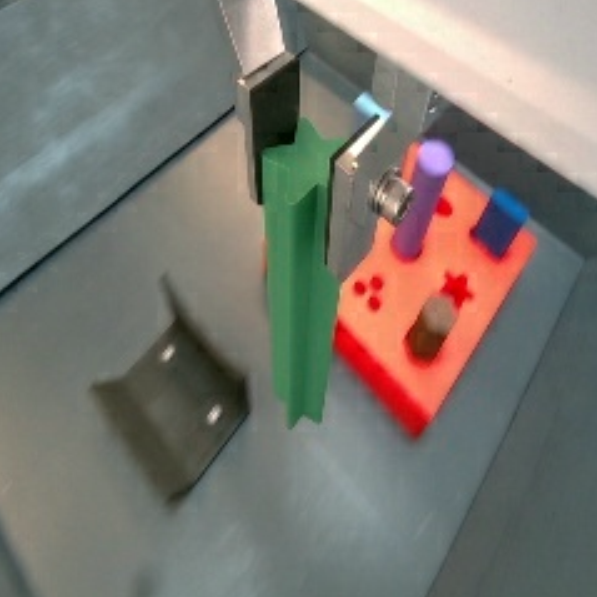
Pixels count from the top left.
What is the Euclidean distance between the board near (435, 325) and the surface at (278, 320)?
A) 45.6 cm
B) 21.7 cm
B
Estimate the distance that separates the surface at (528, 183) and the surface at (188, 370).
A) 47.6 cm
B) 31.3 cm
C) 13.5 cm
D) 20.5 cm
A
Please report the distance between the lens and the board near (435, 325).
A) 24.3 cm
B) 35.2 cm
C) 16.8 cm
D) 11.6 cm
B
